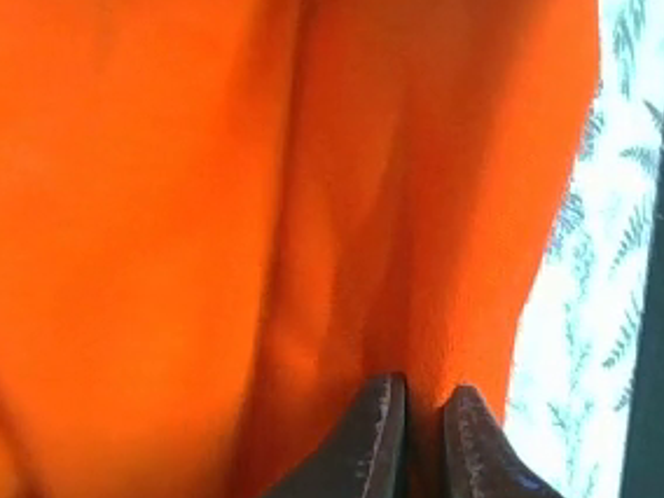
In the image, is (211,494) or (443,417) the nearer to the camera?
(443,417)

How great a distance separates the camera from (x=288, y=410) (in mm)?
153

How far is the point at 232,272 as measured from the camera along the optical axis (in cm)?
15.4

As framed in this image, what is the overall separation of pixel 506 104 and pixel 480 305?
0.03 m

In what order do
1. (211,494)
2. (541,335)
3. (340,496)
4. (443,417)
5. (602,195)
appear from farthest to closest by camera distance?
(602,195) > (541,335) > (211,494) > (443,417) > (340,496)

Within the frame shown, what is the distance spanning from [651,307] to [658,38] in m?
0.10

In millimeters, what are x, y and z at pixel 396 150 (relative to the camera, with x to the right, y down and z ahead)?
(11, -16, 154)

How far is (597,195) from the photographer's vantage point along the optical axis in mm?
294

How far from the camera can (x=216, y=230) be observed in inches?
6.03

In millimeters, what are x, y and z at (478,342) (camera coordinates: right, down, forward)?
(23, 14, 140)

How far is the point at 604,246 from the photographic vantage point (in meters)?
0.30

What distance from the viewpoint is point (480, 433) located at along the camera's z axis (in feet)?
0.38

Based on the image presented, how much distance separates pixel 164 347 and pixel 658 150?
243mm

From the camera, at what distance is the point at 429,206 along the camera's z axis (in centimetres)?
14.7

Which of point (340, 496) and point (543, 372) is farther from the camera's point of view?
point (543, 372)

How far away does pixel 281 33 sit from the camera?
163 mm

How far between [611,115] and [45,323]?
21.7cm

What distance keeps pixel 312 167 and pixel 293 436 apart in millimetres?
45

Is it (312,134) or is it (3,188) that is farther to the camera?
(312,134)

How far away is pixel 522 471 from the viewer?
10.1 centimetres

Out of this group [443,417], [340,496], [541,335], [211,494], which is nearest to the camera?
[340,496]

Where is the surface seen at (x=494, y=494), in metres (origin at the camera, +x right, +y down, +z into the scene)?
(0.017, 0.026, 0.094)

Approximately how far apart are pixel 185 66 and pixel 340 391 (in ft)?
0.19
